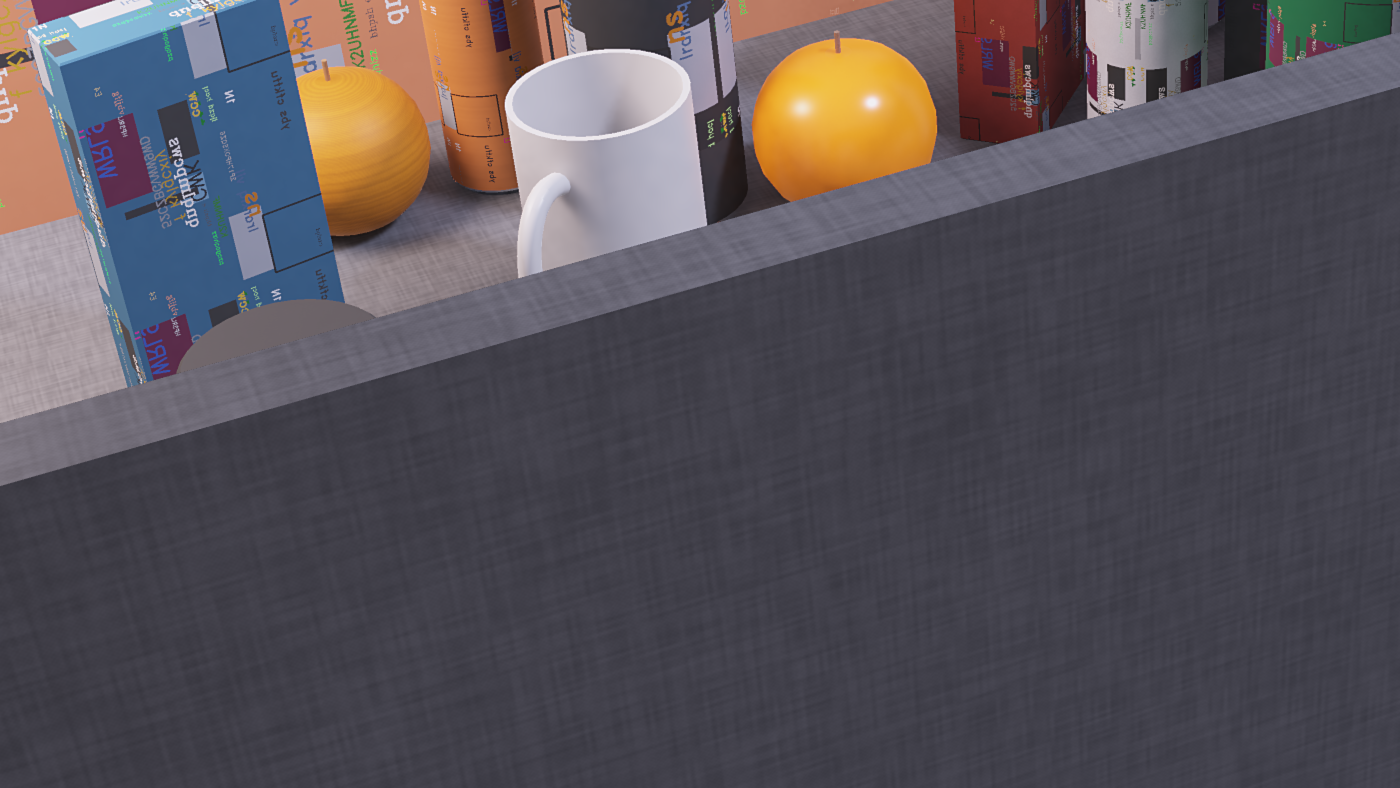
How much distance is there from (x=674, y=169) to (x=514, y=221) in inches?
6.52

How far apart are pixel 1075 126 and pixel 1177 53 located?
64.9cm

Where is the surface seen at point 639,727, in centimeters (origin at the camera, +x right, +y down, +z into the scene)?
(-1.3, 7.0, 53.6)

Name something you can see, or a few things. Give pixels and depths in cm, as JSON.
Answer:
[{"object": "box", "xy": [185, 167], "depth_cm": 102.0}]

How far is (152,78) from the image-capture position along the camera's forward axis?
99.4cm

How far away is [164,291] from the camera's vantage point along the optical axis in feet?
3.42

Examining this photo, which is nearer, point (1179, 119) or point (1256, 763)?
point (1179, 119)

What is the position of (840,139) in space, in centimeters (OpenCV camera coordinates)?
(6.2, -11.2, 112.6)

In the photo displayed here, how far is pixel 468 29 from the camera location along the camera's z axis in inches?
46.07

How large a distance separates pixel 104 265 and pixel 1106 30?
0.45 metres

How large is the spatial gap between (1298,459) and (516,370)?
18.8 centimetres

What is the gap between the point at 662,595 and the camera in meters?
0.52

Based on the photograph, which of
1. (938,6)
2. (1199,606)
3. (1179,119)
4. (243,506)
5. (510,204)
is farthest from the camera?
(938,6)

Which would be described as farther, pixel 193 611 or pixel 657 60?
pixel 657 60

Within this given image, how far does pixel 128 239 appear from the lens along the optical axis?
1021 mm

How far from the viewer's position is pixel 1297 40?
106.0 centimetres

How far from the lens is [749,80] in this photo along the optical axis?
4.247 feet

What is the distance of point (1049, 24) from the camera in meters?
1.19
